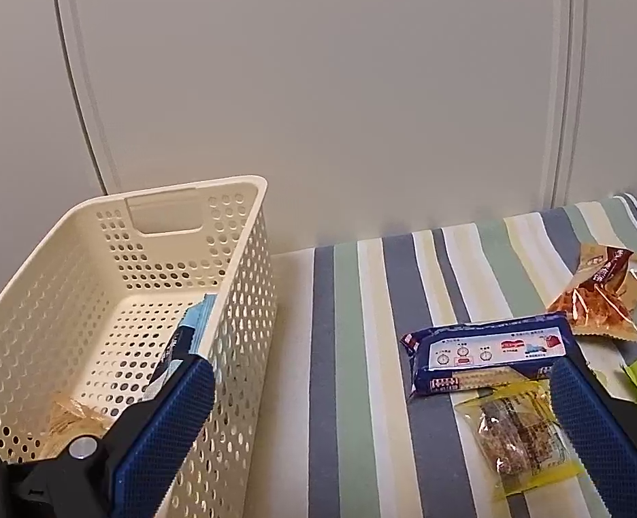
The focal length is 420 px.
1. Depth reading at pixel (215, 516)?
0.170 metres
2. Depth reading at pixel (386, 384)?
0.274 metres
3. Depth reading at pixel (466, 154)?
0.363 metres
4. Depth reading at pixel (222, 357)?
0.219 metres
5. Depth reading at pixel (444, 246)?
0.383 metres
